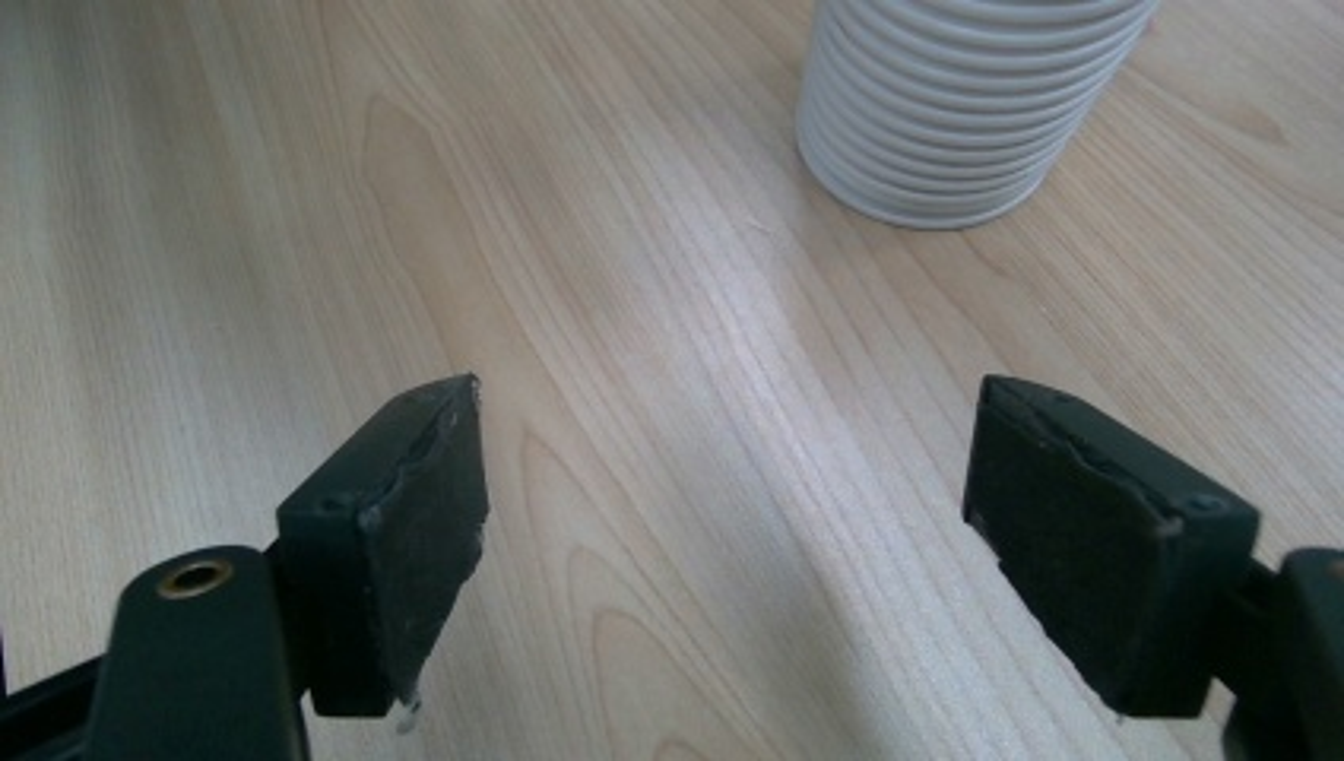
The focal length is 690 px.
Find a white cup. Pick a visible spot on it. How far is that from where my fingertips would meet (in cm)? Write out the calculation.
Where the fingertips would meet: at (725, 420), depth ≈ 11.2 cm
White cup: at (955, 87), depth ≈ 14.4 cm
Forward = object depth - fingertip depth = 14.4 - 11.2 = 3.2 cm
Right of the fingertips ≈ 5.1 cm
Down from the fingertips ≈ -6.8 cm
Distance = √(forward² + right² + down²) = √(3.2² + 5.1² + (-6.8)²) = 9.1 cm
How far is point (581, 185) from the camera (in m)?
0.20
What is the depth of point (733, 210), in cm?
19.3
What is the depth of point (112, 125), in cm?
21.9
